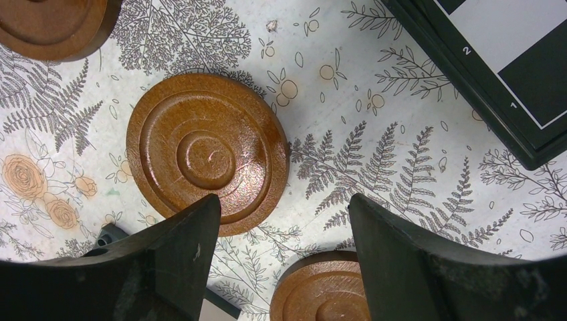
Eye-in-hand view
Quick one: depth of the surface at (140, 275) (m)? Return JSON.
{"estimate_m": 0.07}
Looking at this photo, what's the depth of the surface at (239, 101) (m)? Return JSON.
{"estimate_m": 0.17}
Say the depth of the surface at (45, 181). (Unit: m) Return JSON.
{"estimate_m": 0.23}
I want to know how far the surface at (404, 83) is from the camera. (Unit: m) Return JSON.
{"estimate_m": 0.16}
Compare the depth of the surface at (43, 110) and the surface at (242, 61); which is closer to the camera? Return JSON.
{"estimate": "surface at (242, 61)"}
